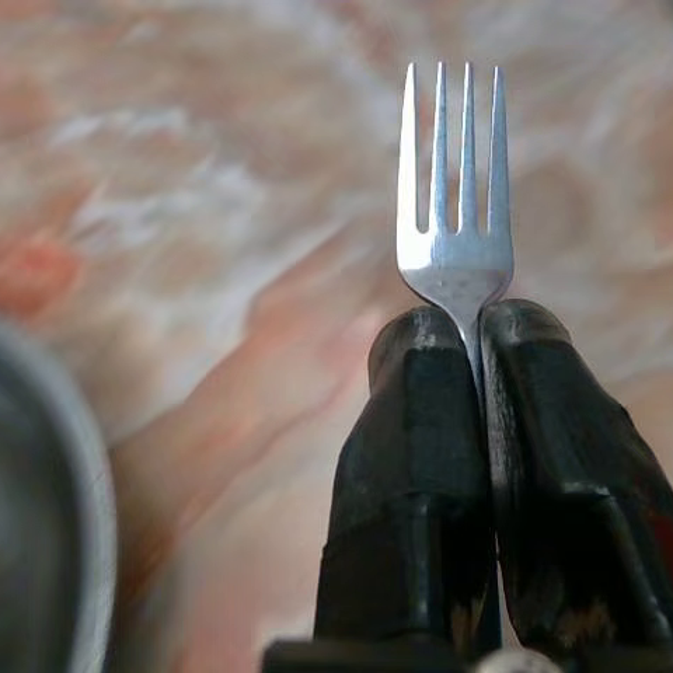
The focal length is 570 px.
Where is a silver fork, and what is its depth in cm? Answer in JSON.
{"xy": [459, 269], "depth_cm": 10.6}
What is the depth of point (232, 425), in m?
0.170
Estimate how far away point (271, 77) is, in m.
0.290
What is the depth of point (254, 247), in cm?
21.8
